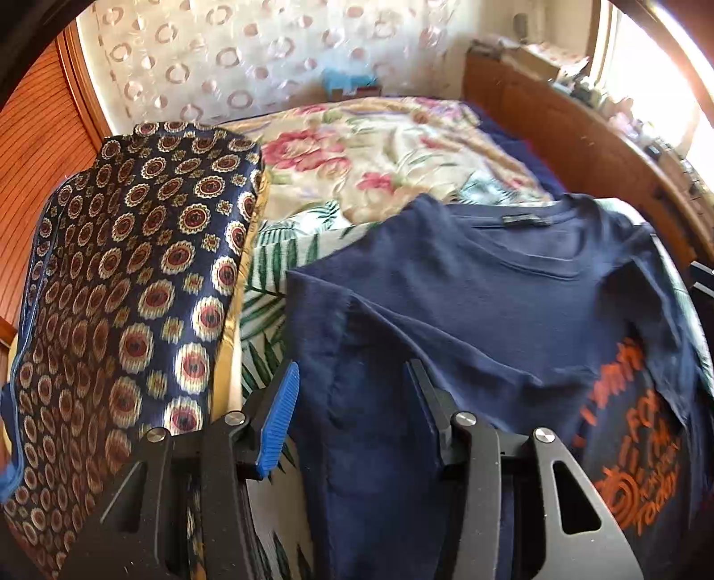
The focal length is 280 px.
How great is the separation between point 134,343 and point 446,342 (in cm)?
14.1

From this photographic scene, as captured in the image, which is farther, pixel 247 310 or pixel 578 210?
pixel 578 210

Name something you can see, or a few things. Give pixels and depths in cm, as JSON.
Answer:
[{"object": "floral bedspread", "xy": [379, 155], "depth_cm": 69.5}, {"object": "navy T-shirt", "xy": [491, 313], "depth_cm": 14.9}]

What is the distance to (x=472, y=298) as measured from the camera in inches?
6.12

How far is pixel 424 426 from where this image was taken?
0.078 m

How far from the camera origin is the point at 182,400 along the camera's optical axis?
0.244 ft

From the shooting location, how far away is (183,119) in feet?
3.922

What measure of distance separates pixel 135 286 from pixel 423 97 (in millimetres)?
2026

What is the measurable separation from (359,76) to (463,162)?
3.708ft

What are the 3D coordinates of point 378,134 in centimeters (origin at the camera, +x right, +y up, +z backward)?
(8.9, 52.6, -75.8)

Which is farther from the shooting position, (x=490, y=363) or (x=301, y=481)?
(x=490, y=363)

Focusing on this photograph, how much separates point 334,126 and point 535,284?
87.2 centimetres

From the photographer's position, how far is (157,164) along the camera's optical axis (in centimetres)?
10.7

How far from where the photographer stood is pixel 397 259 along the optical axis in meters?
0.168

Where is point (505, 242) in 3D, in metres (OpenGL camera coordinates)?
(0.115, 0.043, -0.178)

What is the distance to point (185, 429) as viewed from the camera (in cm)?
7.3

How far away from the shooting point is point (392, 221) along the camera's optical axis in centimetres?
17.7

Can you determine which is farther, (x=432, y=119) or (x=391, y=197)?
(x=432, y=119)
